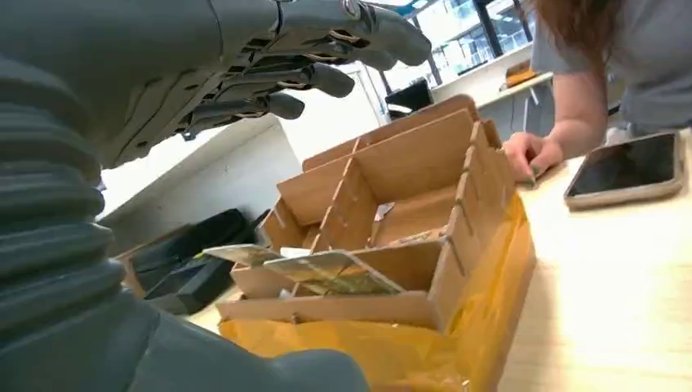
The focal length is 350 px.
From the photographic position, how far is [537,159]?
430 millimetres

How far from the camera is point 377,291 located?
0.551 ft

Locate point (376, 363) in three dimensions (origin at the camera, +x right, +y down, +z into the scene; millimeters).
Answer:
(12, 87, 188)

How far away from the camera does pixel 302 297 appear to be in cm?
20.7

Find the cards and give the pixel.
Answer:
[327,273]

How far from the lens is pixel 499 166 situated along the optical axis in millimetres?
239

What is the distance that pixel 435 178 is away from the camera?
0.858 ft

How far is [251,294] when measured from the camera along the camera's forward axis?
282mm

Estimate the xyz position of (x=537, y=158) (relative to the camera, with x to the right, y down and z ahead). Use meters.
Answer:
(0.226, -0.053, 0.431)

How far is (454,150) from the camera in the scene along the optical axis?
0.24 meters

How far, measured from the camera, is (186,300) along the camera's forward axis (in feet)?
1.75
